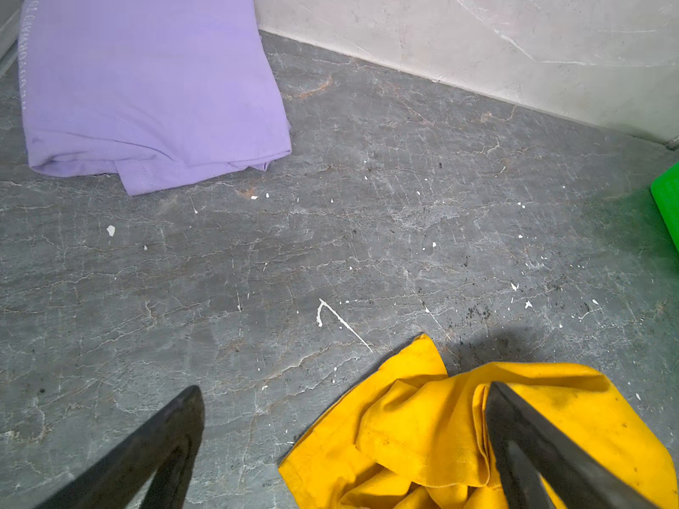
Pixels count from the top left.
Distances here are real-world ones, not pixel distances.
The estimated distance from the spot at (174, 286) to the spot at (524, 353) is 36.4 centimetres.
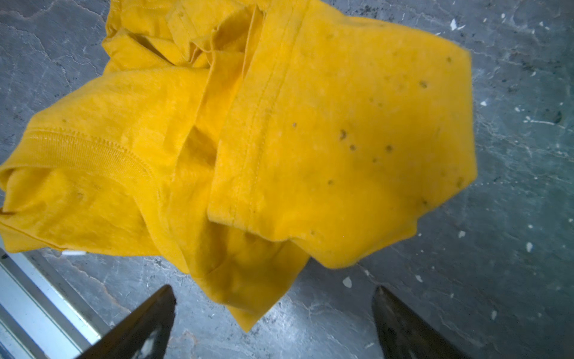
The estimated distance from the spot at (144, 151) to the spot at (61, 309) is 15.1 centimetres.
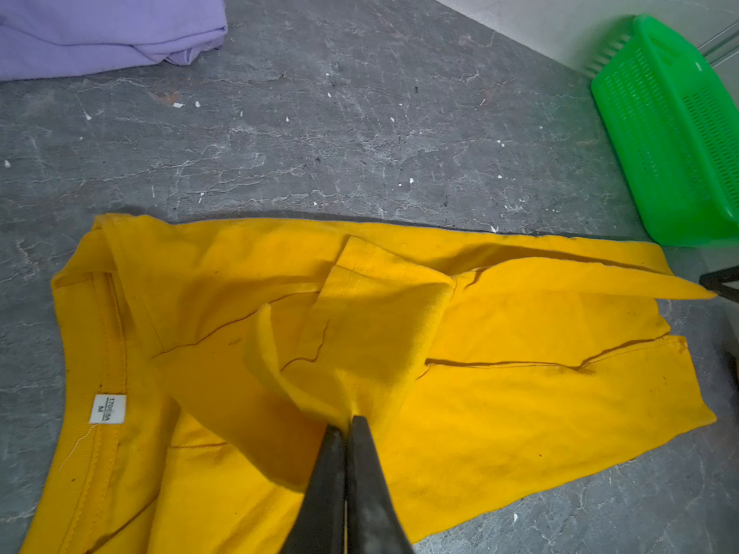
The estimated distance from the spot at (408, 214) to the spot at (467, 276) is 7.8 centimetres.
